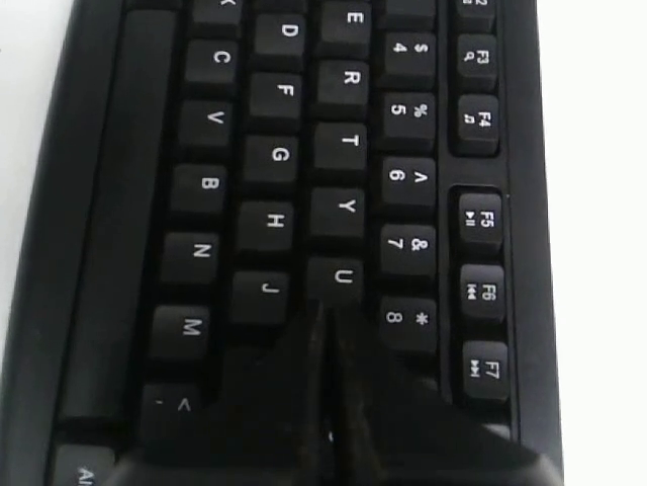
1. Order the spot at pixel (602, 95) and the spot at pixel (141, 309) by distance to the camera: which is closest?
The spot at pixel (141, 309)
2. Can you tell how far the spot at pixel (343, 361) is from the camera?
About 3.4 inches
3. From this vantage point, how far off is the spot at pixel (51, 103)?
About 5.9 inches
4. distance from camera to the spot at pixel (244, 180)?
About 5.3 inches
